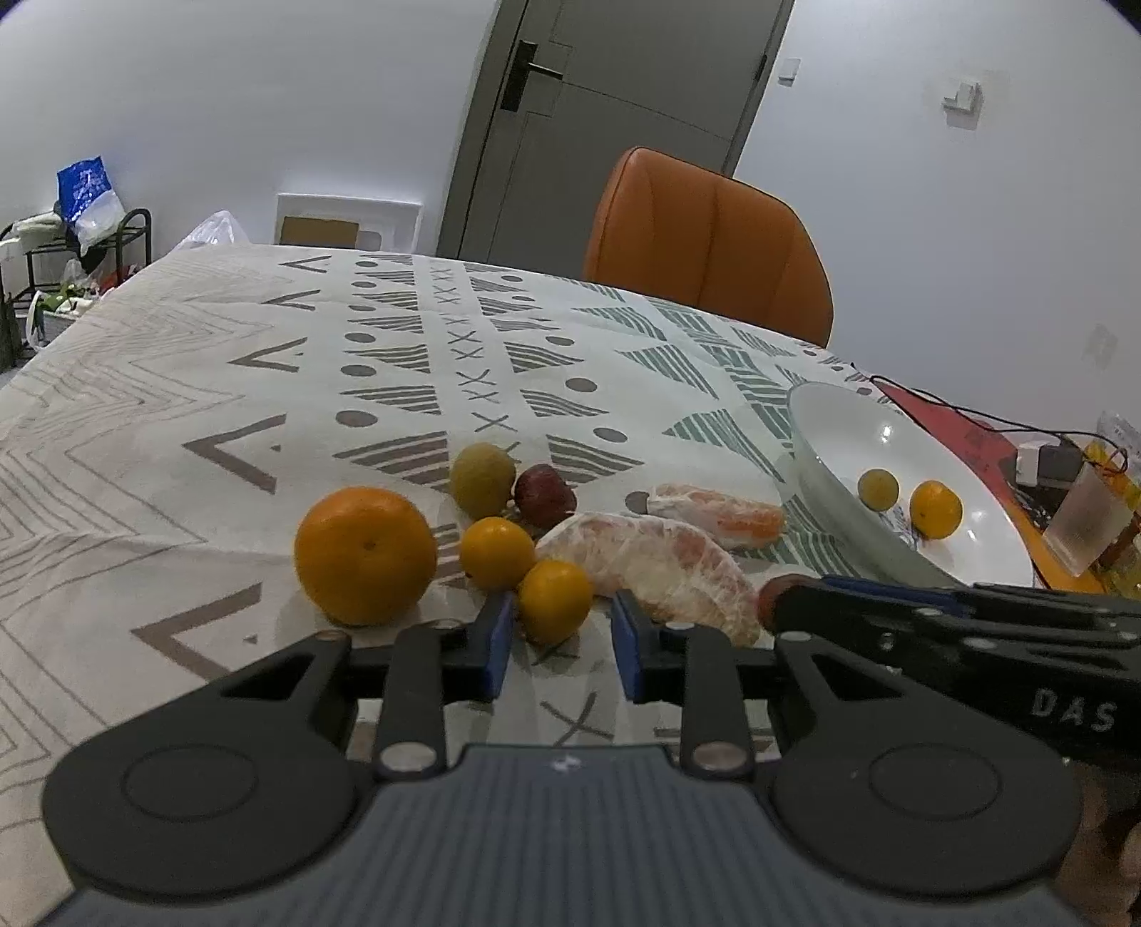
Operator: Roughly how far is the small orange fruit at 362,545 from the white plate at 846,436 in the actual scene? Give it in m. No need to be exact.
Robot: I'd say 0.32 m.
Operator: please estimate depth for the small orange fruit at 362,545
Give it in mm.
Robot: Close to 136 mm.
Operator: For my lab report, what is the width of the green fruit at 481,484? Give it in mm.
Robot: I'd put it at 24 mm.
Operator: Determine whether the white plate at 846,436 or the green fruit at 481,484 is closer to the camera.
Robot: the green fruit
